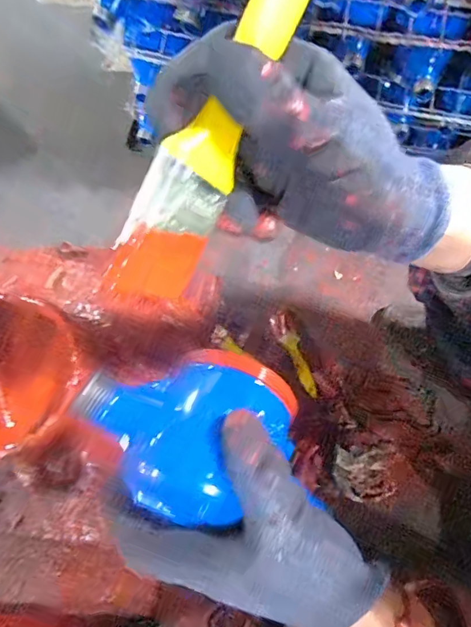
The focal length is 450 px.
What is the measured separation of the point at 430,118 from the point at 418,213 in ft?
1.52

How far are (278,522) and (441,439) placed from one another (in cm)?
61.0

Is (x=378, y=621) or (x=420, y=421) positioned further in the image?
(x=420, y=421)

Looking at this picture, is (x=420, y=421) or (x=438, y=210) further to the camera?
(x=420, y=421)

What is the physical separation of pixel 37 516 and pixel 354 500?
0.44 m

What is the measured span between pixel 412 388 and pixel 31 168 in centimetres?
88.6

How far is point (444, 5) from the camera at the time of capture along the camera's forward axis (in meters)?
0.52

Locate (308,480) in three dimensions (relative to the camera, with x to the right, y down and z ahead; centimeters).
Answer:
(12.0, 27.3, 66.7)

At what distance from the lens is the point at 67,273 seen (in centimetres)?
53.5

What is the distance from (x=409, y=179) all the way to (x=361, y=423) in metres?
0.57

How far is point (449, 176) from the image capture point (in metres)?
0.26

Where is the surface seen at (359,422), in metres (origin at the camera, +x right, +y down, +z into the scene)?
(0.215, 0.192, 0.711)

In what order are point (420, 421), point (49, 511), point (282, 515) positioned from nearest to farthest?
point (282, 515), point (49, 511), point (420, 421)

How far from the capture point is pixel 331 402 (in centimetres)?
72.6

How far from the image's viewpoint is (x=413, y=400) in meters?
0.72

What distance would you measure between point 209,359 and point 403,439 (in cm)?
57.1

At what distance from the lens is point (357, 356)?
75.3 centimetres

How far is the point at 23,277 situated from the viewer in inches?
21.25

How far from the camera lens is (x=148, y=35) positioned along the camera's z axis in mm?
648

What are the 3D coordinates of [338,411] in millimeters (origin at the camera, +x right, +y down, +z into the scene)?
(180, 173, 720)

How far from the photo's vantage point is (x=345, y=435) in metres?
0.70

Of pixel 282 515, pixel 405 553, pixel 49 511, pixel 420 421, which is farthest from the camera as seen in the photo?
pixel 420 421

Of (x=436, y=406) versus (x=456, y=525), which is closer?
(x=456, y=525)
